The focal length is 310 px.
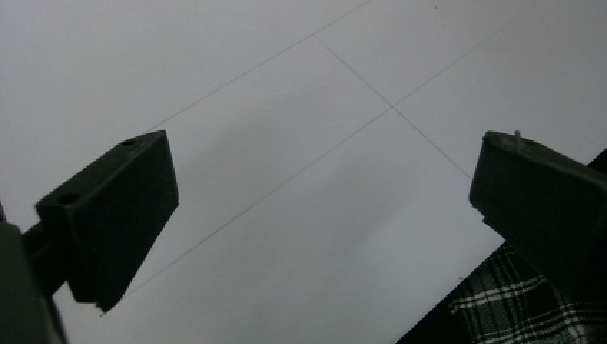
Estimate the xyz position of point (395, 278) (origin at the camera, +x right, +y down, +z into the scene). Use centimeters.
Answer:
(5.1, 5.9, 17.0)

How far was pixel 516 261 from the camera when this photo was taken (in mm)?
212

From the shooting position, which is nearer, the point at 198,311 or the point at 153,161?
the point at 153,161

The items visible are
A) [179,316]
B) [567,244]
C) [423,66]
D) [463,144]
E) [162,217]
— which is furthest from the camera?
[423,66]

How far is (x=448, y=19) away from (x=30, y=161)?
0.330 m

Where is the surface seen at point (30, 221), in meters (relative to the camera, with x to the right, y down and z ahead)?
(-0.170, 0.031, 0.192)

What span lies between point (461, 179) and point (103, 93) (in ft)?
0.861

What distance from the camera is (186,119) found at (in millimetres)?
222

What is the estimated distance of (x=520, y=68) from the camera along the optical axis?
226mm

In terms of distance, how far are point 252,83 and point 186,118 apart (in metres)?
0.055

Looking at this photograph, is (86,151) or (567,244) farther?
(86,151)

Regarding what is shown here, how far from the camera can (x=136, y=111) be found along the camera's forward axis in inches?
8.93

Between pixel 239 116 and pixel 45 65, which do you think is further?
pixel 45 65

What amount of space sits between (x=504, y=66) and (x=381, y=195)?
0.464ft

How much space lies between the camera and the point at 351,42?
24.6 centimetres

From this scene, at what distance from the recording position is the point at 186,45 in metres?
0.254

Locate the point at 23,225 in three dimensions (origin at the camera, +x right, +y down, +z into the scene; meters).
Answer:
(-0.173, 0.034, 0.191)

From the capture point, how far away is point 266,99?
226 mm

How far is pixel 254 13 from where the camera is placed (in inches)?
10.47

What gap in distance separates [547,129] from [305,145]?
0.527 feet

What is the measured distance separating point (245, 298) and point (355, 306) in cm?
6.0

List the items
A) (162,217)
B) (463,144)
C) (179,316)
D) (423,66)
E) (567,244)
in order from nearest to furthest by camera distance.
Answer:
(567,244) → (162,217) → (179,316) → (463,144) → (423,66)

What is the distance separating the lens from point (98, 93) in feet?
0.772
